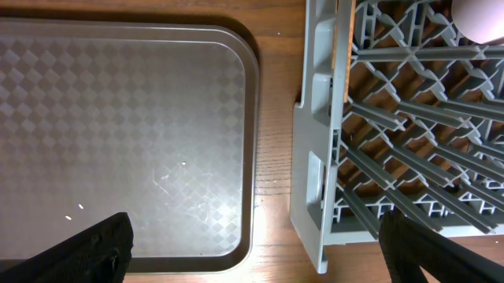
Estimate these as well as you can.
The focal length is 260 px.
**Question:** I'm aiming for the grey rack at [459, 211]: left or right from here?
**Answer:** Right, I think.

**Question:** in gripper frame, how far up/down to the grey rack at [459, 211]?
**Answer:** Move 11 centimeters down.

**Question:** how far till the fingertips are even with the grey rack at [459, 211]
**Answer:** About 15 centimeters along the axis.

